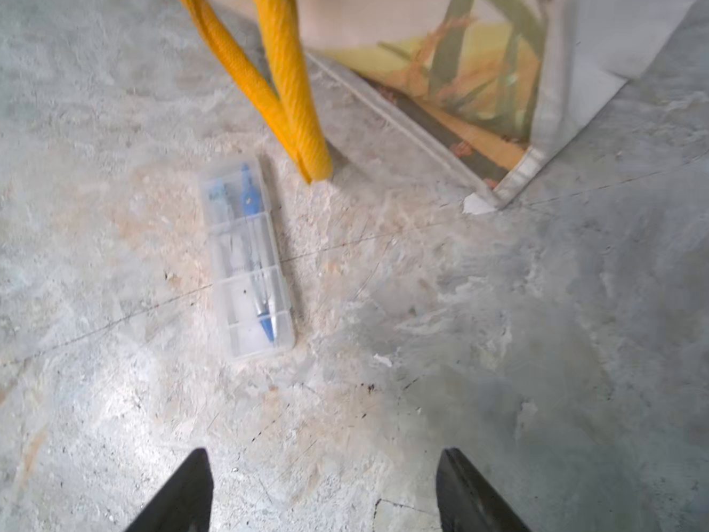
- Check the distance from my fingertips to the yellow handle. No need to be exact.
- Approx. 123 mm
